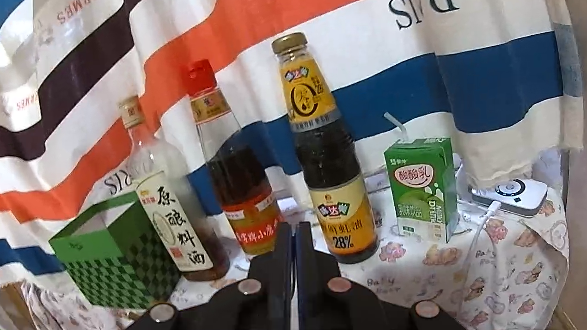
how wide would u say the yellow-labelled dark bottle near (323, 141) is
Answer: 0.055 m
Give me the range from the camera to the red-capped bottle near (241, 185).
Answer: 0.295 m
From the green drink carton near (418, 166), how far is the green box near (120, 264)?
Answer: 0.356 m
